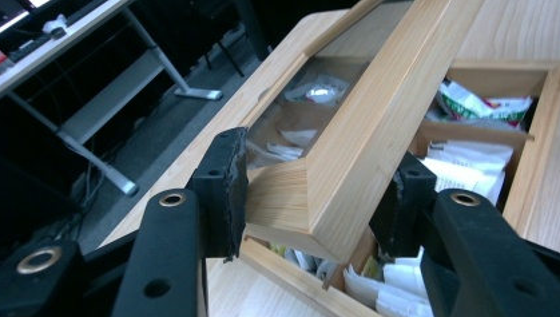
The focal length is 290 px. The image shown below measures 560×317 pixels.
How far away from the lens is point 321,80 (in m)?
0.331

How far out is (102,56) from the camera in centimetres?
175.5

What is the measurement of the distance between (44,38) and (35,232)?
1102 mm

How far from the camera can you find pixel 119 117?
199.7cm

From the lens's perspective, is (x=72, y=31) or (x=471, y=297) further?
(x=72, y=31)

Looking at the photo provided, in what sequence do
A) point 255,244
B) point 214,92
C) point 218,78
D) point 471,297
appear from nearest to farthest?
point 471,297, point 255,244, point 214,92, point 218,78

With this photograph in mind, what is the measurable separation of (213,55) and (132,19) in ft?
2.416

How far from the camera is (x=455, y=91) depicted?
214 mm

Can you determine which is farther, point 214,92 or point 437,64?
point 214,92

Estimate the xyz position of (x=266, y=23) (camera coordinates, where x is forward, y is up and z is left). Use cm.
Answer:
(140.6, 65.5, 6.5)

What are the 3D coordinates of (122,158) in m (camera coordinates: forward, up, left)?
(1.888, 0.000, 1.029)

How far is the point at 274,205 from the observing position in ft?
0.289

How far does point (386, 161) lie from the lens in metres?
0.078

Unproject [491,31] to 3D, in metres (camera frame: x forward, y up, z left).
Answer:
(0.364, 0.161, -0.268)

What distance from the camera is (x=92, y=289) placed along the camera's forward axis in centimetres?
6.0

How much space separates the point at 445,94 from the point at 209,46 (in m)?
2.391

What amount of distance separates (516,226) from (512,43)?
0.966ft

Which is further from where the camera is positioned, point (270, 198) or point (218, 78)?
point (218, 78)

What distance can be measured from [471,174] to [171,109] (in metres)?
2.110

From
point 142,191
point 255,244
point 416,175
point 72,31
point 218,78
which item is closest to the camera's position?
point 416,175

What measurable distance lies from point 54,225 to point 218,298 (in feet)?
6.158

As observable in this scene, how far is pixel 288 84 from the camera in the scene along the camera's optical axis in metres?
0.321

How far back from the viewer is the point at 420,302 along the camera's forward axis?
14.9cm
